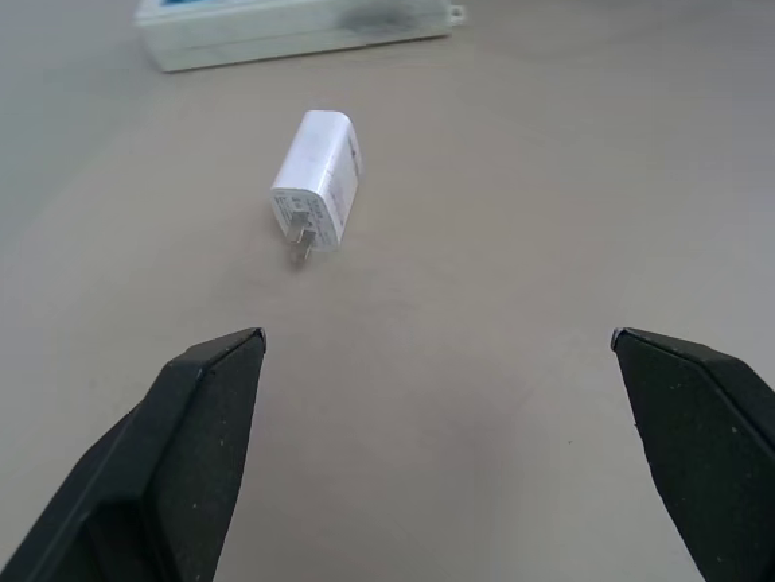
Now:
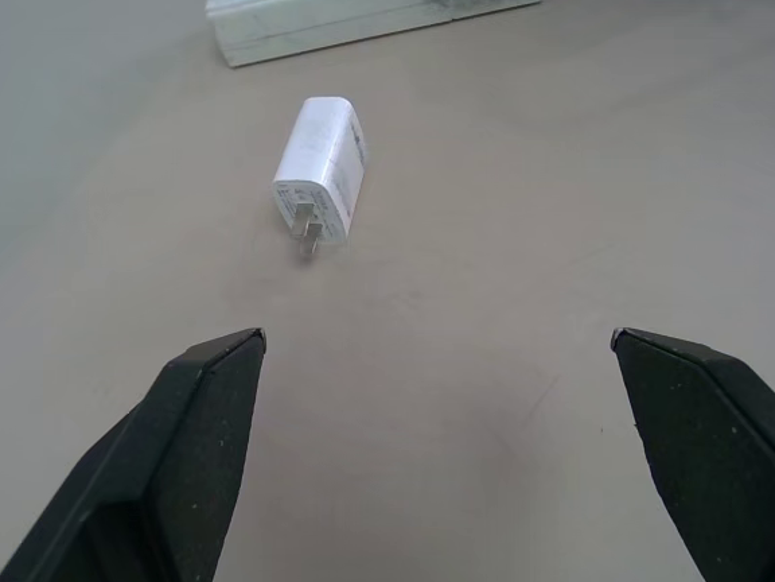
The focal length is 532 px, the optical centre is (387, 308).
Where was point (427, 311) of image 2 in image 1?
[414, 318]
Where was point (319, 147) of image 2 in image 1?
[317, 158]
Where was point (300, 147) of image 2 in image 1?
[299, 157]
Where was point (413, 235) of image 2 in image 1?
[403, 245]
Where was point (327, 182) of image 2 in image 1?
[323, 192]
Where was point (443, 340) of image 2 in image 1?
[429, 345]
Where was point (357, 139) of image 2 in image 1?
[353, 152]
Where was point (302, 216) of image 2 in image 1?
[296, 223]
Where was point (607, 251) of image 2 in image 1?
[585, 267]
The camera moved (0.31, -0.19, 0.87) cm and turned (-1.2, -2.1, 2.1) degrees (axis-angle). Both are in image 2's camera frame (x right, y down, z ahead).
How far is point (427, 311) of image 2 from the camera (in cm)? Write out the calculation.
Match in image 1: (414, 318)
Lens distortion: small
Corrected for the turn = (414, 318) rotated by (1.2, 2.1, -2.1) degrees = (434, 306)
Disparity in x = 434 - 427 = 7 px, too small to triangulate
Estimated depth ≈ 17.7 cm
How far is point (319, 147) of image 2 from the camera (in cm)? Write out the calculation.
Match in image 1: (317, 158)
Lens distortion: small
Corrected for the turn = (317, 158) rotated by (1.2, 2.1, -2.1) degrees = (331, 149)
Disparity in x = 331 - 319 = 12 px
Pixels from centre = 331 - 387 = -56 px
Depth = (focal length × move right - pixels from centre × move ahead) / disparity = (532 × 0.31 - (-56) × 0.87) / 12 = (164.92 - (-48.72)) / 12 = 213.64 / 12 = 17.8 cm
